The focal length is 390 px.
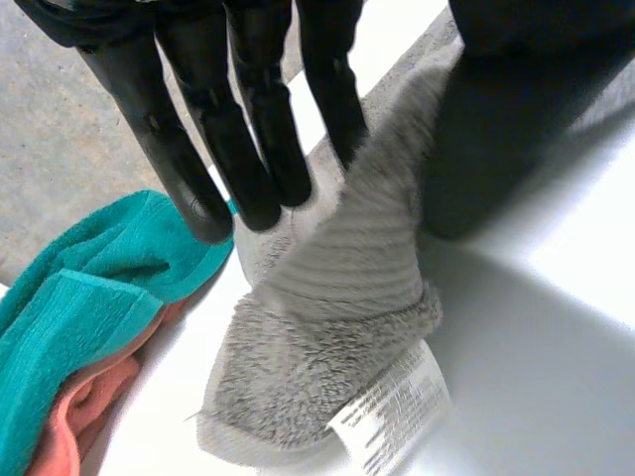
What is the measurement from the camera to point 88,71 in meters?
0.58

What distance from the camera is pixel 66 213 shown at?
2.065 ft

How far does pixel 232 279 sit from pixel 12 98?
19.35 inches

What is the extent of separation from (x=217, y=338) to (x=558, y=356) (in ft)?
0.72

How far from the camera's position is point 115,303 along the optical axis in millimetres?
293

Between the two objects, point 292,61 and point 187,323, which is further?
point 292,61

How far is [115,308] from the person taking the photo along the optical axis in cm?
29.0

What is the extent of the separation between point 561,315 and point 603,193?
60mm

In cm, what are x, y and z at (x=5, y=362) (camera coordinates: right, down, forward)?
(-23.6, 9.1, 29.1)

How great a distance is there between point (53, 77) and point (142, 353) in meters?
0.46

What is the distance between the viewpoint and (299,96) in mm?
564

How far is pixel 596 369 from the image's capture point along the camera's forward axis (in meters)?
0.12

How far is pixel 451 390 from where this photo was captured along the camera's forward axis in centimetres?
15.0

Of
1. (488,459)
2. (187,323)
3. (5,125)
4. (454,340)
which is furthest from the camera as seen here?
(5,125)

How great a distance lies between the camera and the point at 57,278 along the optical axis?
0.32 metres

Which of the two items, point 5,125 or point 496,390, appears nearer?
point 496,390

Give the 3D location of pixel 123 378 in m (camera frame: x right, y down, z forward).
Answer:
(-0.159, 0.112, 0.316)

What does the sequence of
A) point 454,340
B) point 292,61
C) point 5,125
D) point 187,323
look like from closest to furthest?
point 454,340, point 187,323, point 5,125, point 292,61

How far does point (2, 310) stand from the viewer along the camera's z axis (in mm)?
325

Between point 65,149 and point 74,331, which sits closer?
point 74,331

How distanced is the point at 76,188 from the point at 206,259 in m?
0.43

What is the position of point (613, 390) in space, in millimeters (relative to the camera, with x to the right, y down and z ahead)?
(91, 46, 119)
